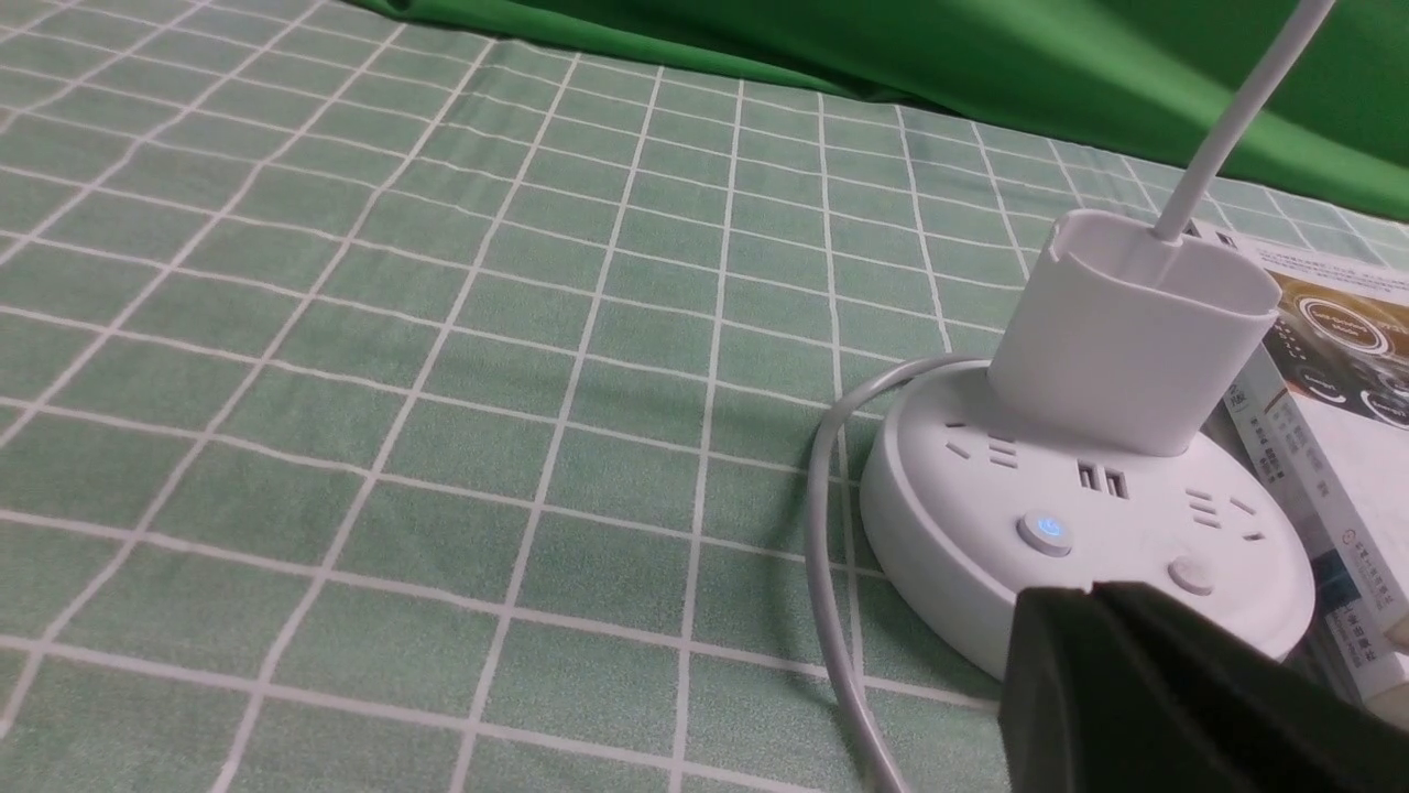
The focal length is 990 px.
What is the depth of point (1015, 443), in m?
0.319
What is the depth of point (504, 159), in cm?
46.9
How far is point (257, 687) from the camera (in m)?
0.241
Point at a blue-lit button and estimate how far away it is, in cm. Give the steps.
Location: (1044, 532)
Edge pixels: (1020, 520), (1071, 545)
Size in the image = √((1071 − 1020)² + (545 − 520)²) = 57 px
Real size ≈ 1.5 cm
Distance from the camera = focal length × real size ÷ size in the image = 990 × 1.5 ÷ 57 = 26.1 cm
